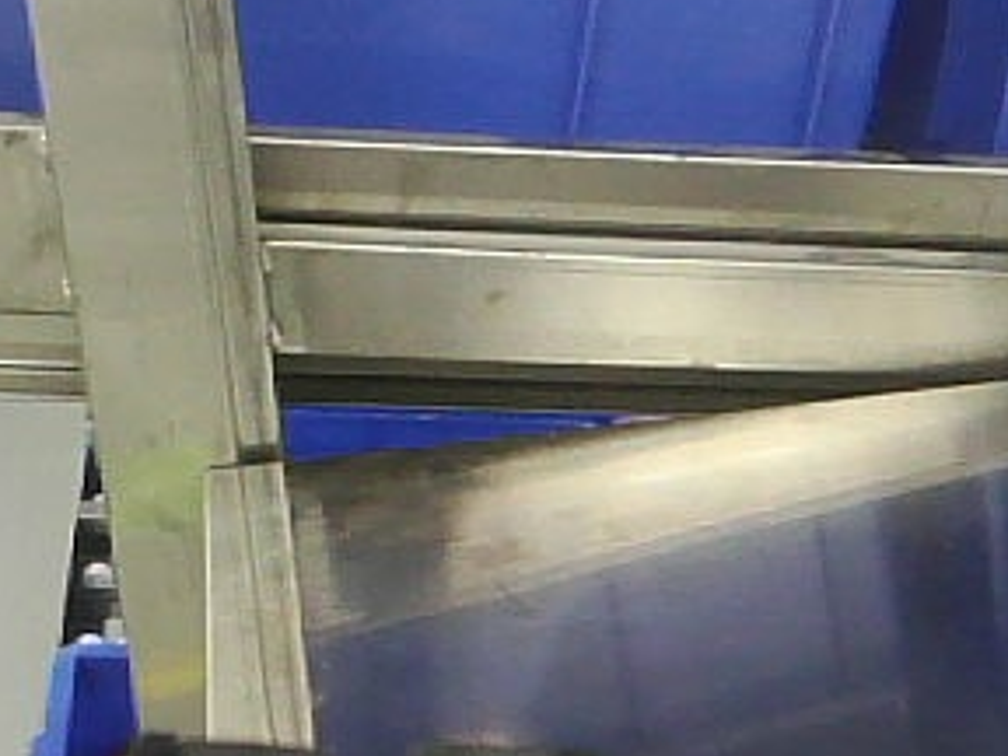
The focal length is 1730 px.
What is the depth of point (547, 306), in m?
0.586
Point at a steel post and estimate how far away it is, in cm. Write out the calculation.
Pixel: (148, 211)
Endpoints: (63, 244), (254, 216)
Apparent size = sqrt((254 - 63)^2 + (244 - 216)^2) = 193 px
Actual size ≈ 6.1 cm
Distance = focal length * actual size / apparent size = 1730 * 6.1 / 193 = 54.7 cm
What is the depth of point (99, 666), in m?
1.017
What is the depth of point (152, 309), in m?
0.561
